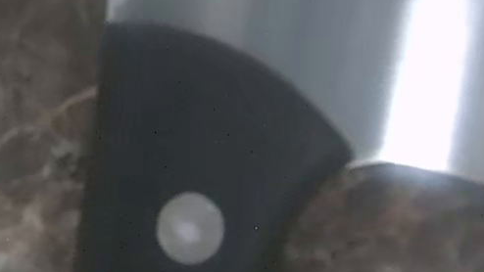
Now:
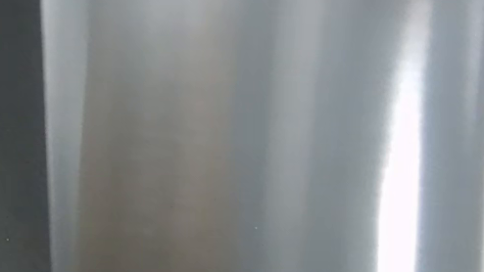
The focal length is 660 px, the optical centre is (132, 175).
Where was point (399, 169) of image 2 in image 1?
out of view
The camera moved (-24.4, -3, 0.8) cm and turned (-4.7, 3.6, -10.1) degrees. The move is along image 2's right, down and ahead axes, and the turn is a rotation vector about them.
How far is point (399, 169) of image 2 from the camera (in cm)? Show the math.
Same point in image 1: out of view, so can't triangulate
Depth by eye ~ 8.6 cm
